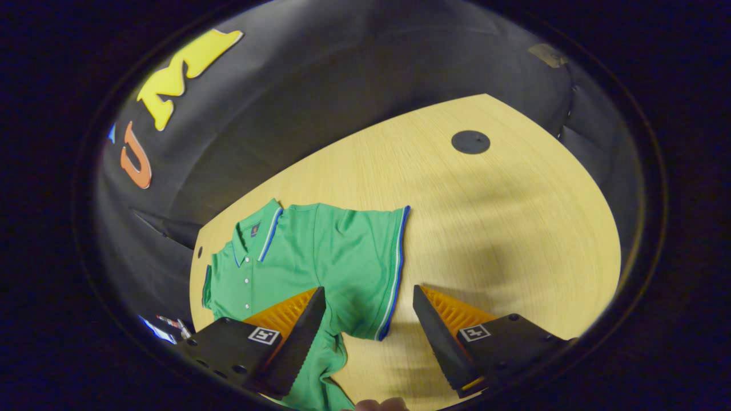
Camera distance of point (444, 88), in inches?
9.9 in

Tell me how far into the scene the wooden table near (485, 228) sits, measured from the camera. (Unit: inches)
5.8 in

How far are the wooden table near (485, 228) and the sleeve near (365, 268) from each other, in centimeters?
13.0 cm

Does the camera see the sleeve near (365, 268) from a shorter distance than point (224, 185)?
Yes

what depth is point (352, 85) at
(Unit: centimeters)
24.3 cm

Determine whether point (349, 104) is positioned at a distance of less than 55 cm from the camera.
Yes

